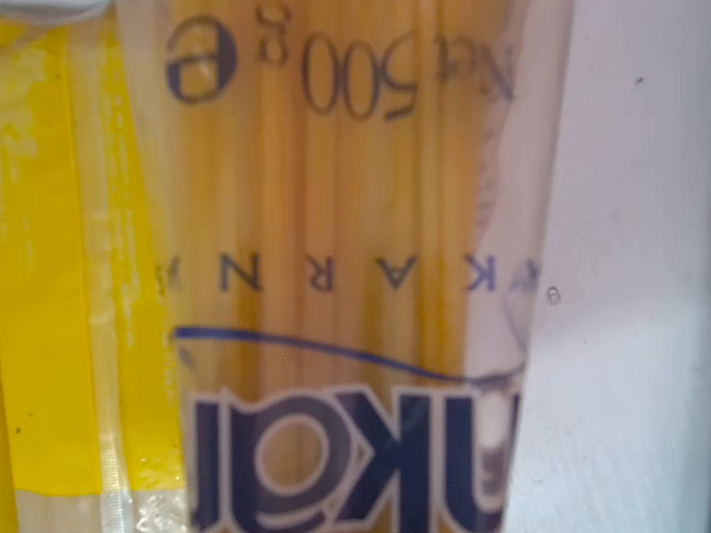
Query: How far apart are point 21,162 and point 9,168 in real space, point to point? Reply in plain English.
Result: 0.5 cm
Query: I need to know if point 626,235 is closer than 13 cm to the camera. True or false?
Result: false
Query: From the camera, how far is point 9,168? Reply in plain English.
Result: Close to 14.7 cm.
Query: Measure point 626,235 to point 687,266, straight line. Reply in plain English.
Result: Looks like 2.3 cm.
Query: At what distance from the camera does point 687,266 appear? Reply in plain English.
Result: It's roughly 17.1 cm from the lens.
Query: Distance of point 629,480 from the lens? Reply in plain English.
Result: It's about 16.9 cm away.
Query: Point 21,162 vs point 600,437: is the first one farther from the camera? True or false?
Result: false
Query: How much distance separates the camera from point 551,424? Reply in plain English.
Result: Estimated at 16.9 cm.
